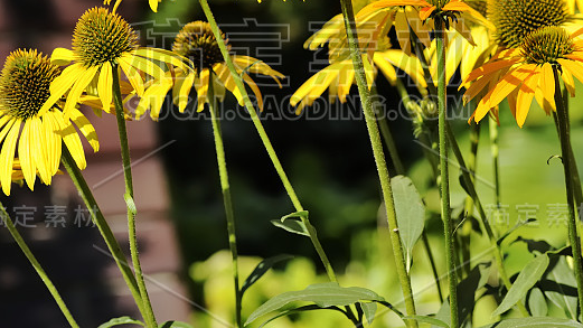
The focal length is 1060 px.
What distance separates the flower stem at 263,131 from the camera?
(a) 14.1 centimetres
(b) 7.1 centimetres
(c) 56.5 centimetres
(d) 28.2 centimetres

(c)

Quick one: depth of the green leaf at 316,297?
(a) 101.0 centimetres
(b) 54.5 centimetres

(b)

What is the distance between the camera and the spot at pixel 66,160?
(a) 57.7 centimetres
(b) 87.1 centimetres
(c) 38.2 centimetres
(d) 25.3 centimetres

(a)

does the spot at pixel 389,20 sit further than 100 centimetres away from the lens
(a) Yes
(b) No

(b)

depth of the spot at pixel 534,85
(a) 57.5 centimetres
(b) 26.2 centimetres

(a)

